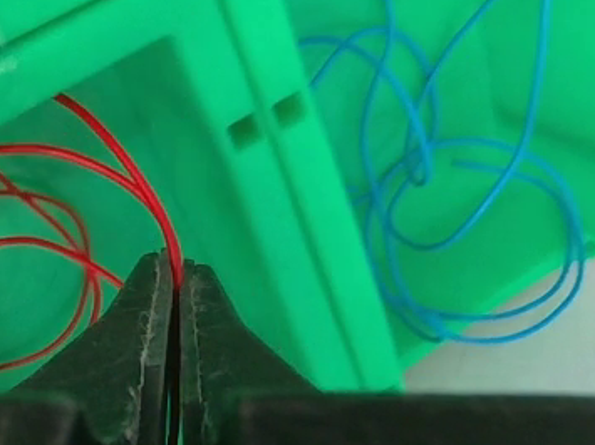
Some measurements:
[INFO] the spot at x=327, y=102 distance from lens (mm): 242
[INFO] the spot at x=217, y=30 vs the spot at x=121, y=405 depth delta (mm): 53
[INFO] farther from viewpoint the spot at x=478, y=398 vs the spot at x=52, y=141: spot at x=52, y=141
[INFO] depth of the spot at x=108, y=358 (mm): 89
